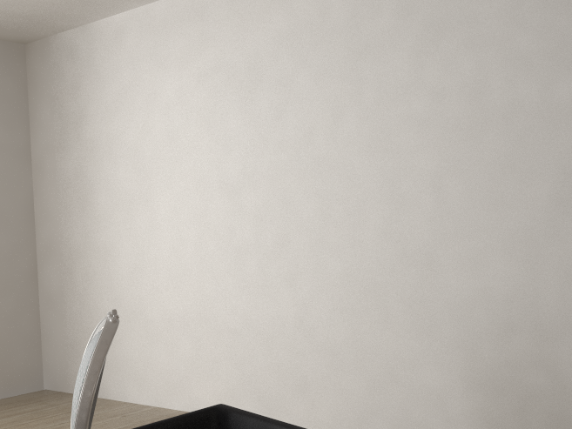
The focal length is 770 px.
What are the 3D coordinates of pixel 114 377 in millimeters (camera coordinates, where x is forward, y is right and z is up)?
(4831, -1078, -1024)

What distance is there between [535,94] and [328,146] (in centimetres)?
104

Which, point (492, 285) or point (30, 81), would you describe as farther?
point (30, 81)

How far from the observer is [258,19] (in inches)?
159

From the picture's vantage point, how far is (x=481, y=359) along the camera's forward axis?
3.26 m

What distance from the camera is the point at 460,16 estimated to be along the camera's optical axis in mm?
3315

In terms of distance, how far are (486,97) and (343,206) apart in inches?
33.8

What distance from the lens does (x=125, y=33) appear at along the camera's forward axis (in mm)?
4705

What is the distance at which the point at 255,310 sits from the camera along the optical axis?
4.07 meters

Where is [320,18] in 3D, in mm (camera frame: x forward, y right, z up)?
(3784, 169, 946)

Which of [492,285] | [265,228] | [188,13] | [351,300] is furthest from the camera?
[188,13]

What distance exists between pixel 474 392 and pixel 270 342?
1.16 metres

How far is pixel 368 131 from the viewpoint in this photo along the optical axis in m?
3.62

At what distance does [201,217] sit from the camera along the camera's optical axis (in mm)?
4322

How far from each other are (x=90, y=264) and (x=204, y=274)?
3.35 feet

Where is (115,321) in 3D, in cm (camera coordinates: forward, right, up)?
(194, -43, -27)

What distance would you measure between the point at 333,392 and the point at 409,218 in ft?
3.15

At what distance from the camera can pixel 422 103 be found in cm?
343

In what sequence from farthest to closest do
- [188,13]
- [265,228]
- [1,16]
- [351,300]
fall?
[1,16] → [188,13] → [265,228] → [351,300]

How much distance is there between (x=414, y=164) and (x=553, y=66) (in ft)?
2.36

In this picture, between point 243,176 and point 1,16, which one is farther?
point 1,16

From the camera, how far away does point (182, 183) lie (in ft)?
14.5

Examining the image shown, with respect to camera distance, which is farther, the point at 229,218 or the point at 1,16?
the point at 1,16
